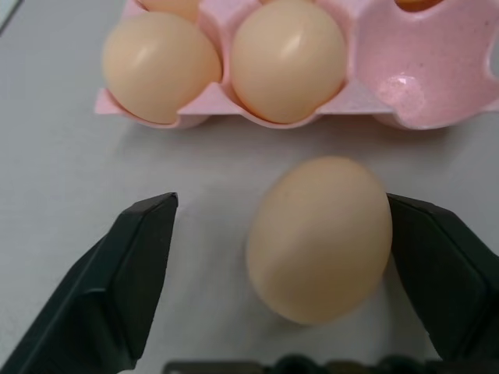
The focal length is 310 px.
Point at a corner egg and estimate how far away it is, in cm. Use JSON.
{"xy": [288, 54], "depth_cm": 8.2}
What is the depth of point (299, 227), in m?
0.071
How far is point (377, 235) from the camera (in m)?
0.074
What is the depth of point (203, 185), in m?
0.115
